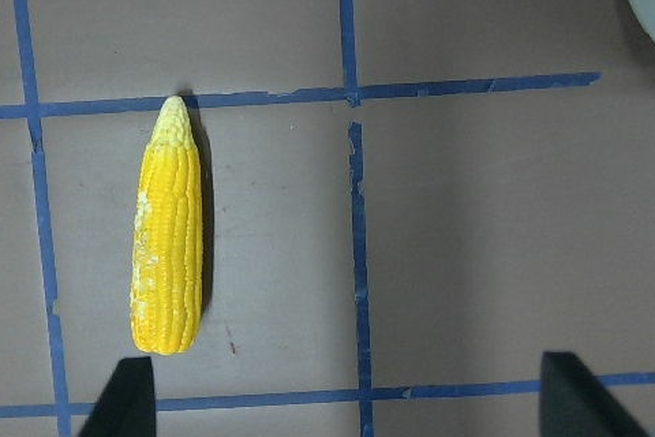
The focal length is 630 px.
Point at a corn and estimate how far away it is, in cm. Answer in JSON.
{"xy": [167, 249], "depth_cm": 44.3}
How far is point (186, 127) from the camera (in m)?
0.46
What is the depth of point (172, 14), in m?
0.47
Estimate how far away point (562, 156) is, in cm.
47.8
